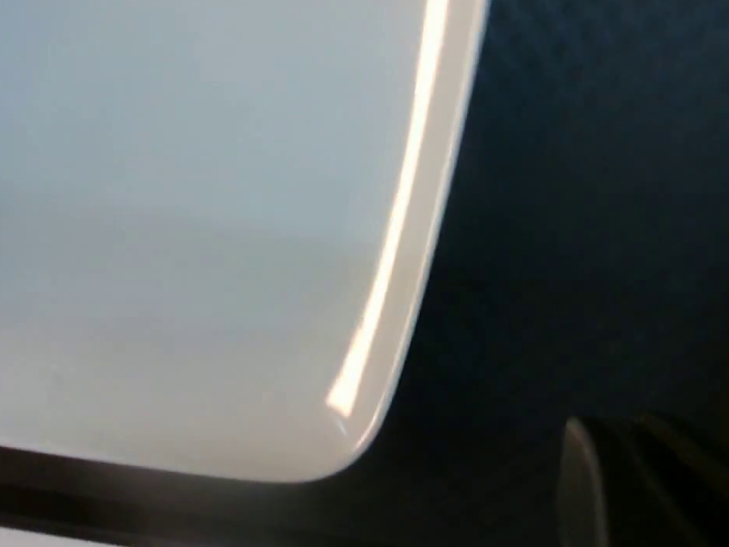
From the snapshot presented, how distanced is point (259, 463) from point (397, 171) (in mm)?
116

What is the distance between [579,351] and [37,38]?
20.7 cm

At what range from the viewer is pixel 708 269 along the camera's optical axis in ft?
0.768

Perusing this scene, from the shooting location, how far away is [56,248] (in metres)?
0.243

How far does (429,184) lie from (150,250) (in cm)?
9.8

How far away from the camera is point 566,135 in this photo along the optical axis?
0.753 ft

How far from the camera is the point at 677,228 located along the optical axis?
0.763 feet

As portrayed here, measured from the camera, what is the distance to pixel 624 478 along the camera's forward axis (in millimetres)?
94

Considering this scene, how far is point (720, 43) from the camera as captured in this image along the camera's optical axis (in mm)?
224

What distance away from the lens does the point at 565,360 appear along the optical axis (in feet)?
0.792

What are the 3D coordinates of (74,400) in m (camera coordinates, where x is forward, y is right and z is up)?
(0.253, -0.104, -0.046)

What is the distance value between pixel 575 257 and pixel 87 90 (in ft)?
0.560

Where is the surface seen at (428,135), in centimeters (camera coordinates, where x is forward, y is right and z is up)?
(23.0, 2.1, 4.5)

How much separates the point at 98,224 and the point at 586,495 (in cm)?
19.7

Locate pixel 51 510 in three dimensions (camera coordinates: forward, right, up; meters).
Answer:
(0.263, -0.117, -0.089)

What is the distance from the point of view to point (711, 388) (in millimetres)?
240

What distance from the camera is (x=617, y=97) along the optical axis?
227mm

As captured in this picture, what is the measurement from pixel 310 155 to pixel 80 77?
0.259 feet
